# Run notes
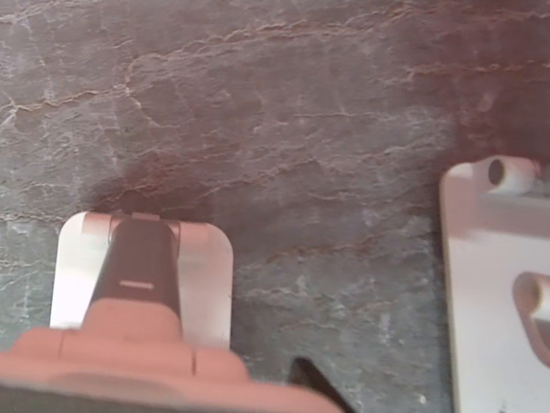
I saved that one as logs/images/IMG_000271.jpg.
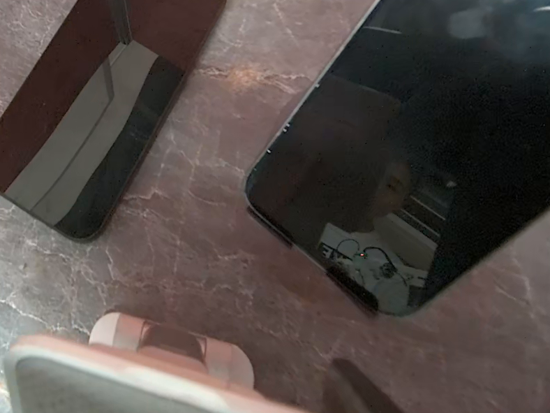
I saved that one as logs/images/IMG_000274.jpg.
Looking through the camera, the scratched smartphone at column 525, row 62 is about 152 mm away.
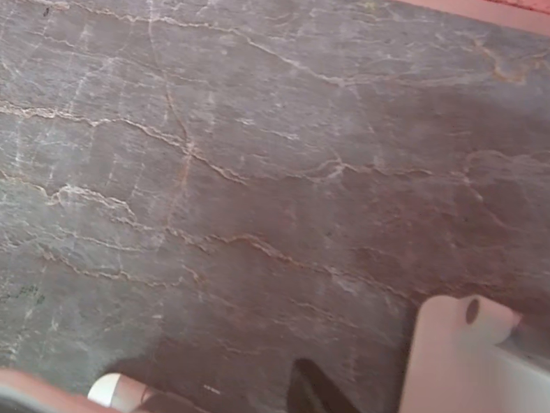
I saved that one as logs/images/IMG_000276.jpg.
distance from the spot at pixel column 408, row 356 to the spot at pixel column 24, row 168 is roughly 179 mm
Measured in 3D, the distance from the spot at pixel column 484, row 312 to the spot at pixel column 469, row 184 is 64 mm.
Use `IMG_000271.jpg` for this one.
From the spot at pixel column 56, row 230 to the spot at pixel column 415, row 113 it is 163 mm.
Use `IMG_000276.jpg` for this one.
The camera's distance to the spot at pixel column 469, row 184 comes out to 252 mm.
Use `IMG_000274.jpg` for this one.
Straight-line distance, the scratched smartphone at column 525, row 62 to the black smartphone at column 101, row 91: 161 mm.
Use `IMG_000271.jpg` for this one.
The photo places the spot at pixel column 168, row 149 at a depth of 203 mm.
